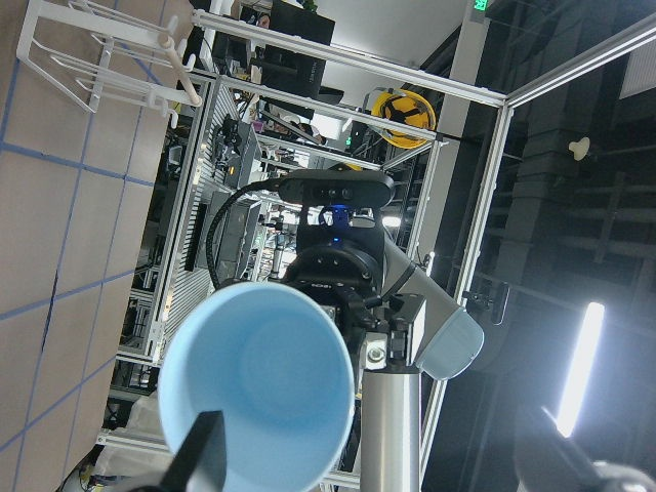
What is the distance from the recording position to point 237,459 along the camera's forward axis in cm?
17.2

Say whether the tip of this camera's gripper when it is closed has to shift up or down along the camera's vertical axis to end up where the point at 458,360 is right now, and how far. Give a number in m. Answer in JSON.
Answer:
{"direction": "down", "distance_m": 0.047}

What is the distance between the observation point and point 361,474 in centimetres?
34.8

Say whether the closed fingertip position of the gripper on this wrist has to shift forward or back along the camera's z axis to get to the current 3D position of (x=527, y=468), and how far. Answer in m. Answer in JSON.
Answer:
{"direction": "back", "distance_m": 0.024}

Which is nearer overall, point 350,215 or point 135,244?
point 350,215

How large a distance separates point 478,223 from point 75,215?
3.352 ft

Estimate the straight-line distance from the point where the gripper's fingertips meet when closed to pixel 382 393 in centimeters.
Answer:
16.1

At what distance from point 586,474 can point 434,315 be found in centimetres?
33.2

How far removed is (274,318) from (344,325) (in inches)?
3.66

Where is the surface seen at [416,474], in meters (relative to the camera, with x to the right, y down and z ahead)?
(0.058, 0.154, 0.324)

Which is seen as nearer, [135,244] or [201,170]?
[135,244]

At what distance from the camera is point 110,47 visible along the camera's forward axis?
813 mm

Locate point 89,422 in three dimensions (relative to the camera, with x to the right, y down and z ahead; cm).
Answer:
(-61.4, 44.6, 120.8)

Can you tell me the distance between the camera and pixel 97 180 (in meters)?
0.915

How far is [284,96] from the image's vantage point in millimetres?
1904

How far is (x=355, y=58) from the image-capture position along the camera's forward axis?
1331mm

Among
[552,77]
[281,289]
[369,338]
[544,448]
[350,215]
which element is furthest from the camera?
[552,77]

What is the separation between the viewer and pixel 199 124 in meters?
1.834

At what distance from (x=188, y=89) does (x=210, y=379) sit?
68.2 centimetres

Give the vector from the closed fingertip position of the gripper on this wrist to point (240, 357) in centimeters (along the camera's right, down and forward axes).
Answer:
(-5.1, -1.1, 4.0)

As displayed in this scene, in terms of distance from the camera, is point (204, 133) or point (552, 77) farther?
point (204, 133)

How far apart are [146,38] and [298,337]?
0.546m

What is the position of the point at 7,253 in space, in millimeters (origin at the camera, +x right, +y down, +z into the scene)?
(-452, 8, 663)

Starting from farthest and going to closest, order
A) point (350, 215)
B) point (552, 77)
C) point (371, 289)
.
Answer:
1. point (552, 77)
2. point (350, 215)
3. point (371, 289)

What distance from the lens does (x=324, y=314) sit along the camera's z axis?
17.7 cm

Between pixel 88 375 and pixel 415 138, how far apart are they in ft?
4.993

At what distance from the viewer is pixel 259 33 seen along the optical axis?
1284 mm
